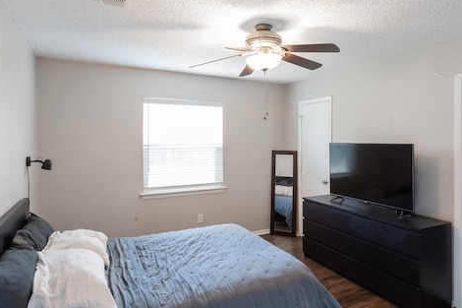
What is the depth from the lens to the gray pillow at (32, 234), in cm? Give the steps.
Opposite edges: (35, 214), (16, 248)
Real size parallel to the image plane ≈ 28.0 cm
Apparent size = sqrt((35 - 16)^2 + (248 - 214)^2) = 39 px
Focal length ≈ 300 px
Depth = focal length * real size / apparent size = 300 * 28.0 / 39 = 215.4 cm
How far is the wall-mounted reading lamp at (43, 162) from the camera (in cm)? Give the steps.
Opposite edges: (25, 161), (52, 165)
Real size parallel to the image plane ≈ 25.9 cm
Apparent size = sqrt((52 - 25)^2 + (165 - 161)^2) = 27 px
Depth = focal length * real size / apparent size = 300 * 25.9 / 27 = 287.8 cm
